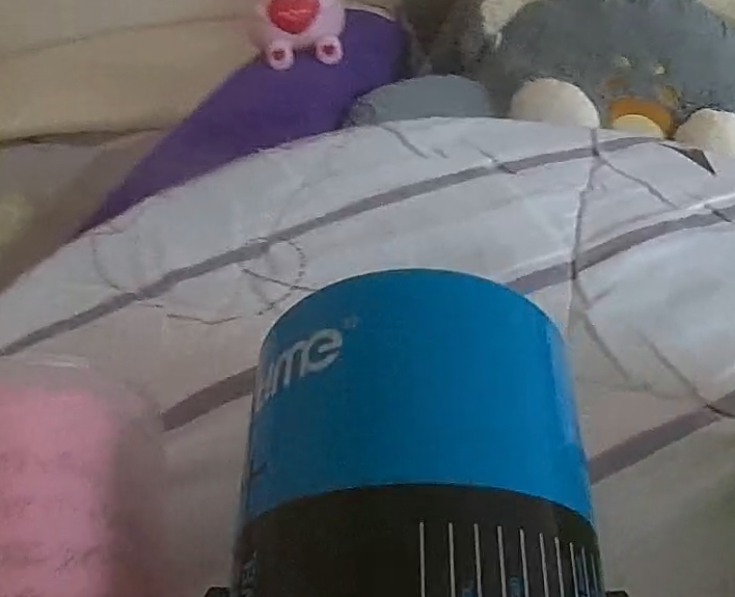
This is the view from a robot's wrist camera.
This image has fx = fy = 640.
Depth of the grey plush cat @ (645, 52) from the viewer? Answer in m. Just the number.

0.621

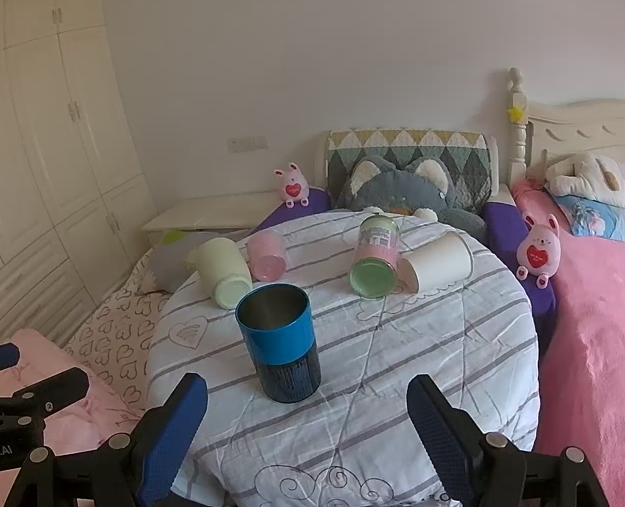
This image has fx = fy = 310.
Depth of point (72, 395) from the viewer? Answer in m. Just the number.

0.118

